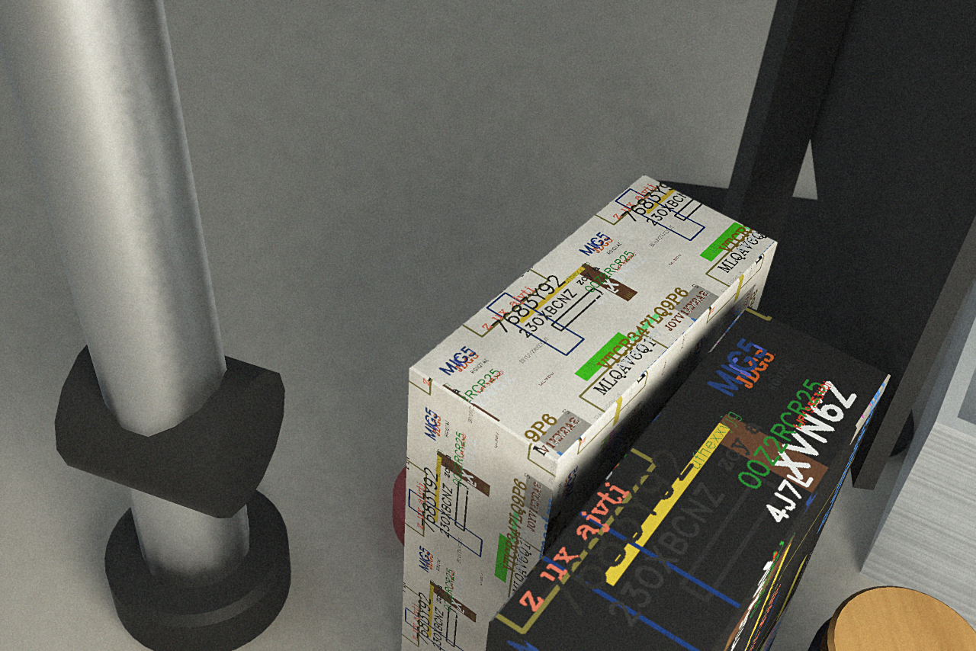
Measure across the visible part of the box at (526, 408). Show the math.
Physical size ≈ 18.7 cm
Endpoints: (404, 563), (693, 200)
Size in the image = √((693 − 404)² + (563 − 200)²) = 464 px
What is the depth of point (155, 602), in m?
0.54
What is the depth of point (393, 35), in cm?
95.0
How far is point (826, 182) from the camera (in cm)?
58.2
